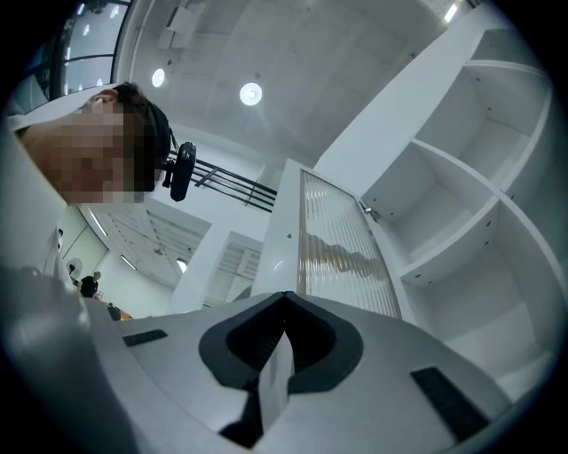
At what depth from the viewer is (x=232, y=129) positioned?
3011 mm

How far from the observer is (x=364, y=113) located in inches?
41.72

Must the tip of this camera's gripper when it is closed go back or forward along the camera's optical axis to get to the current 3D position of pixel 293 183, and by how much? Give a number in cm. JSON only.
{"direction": "forward", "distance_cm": 18.7}

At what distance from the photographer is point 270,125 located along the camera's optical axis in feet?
10.292

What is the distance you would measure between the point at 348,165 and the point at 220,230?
1.383 meters

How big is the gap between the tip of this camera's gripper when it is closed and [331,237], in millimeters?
160

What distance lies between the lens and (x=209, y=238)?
119.4 cm

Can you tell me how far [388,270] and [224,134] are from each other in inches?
166.99

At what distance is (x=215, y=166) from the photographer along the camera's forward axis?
2.142m

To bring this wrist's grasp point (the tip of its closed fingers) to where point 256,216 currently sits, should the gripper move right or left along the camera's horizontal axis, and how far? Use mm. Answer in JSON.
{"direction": "left", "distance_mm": 349}

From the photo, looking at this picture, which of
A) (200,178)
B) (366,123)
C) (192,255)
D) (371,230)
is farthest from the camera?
(192,255)

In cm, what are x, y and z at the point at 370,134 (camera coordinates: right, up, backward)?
(71.3, 78.3, -87.2)

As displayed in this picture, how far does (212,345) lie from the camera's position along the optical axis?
4.4 centimetres

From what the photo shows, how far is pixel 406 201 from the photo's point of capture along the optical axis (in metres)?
0.420

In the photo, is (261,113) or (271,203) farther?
(261,113)

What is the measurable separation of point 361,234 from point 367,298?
0.507 feet

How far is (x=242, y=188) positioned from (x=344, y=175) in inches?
64.51

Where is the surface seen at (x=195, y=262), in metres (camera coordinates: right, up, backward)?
(-0.766, -0.292, -1.015)

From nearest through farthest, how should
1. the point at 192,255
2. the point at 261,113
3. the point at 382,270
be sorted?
the point at 382,270
the point at 192,255
the point at 261,113

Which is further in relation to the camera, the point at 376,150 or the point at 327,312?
the point at 376,150

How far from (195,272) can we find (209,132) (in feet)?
12.210

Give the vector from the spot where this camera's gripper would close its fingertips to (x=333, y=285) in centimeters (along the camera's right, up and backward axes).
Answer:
(7.3, -2.6, -6.2)

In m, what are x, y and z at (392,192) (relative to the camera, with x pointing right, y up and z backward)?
(0.397, 0.130, -0.409)

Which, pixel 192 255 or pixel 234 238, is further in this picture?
pixel 192 255

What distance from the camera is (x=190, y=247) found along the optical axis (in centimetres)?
217.2

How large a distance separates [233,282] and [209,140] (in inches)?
140.25

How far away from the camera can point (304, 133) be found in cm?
332.3
